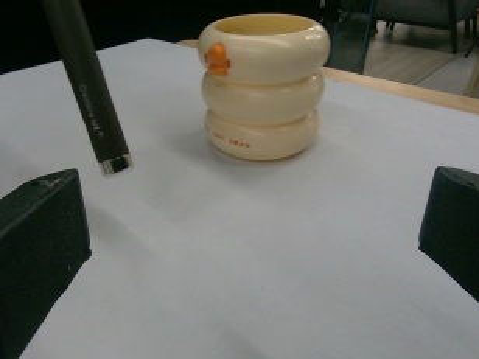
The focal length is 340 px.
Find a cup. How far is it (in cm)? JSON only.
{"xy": [263, 50], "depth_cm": 22.7}
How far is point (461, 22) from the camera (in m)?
3.125
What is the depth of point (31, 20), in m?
0.707
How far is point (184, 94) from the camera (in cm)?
41.4
